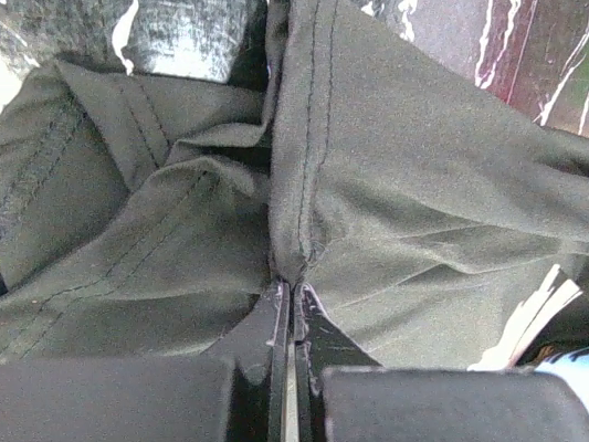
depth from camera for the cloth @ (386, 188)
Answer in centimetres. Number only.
16.8
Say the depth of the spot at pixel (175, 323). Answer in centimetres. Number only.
15.4
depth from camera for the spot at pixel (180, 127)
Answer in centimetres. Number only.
13.3
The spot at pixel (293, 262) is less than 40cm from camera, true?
Yes
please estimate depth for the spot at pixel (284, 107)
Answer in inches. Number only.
5.5
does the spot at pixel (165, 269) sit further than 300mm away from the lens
No
